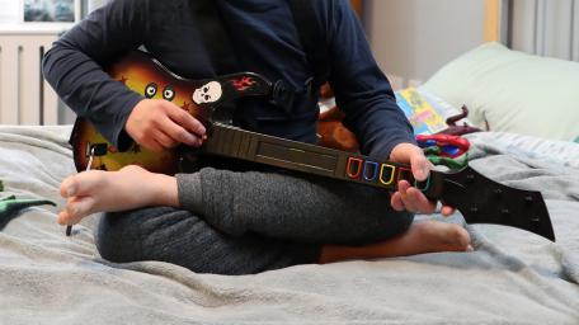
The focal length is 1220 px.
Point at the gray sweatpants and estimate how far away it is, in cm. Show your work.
Pixel: (249, 221)
Endpoints: (97, 236), (409, 213)
Size in pixels = sqrt((409 - 97)**2 + (236 - 213)**2) = 313 px
Physical size ~ 54.9 cm
Distance from the camera = focal length * physical size / size in pixels = 1220 * 54.9 / 313 = 214.0 cm
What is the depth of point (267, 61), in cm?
238.2
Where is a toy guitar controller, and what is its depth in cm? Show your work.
Pixel: (295, 155)
Endpoints: (78, 121), (546, 212)
Size in pixels = sqrt((546 - 78)**2 + (212 - 121)**2) = 477 px
Physical size ~ 85.3 cm
Distance from the camera = focal length * physical size / size in pixels = 1220 * 85.3 / 477 = 218.2 cm
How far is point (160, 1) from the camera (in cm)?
237.5
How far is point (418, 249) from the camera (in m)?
2.231
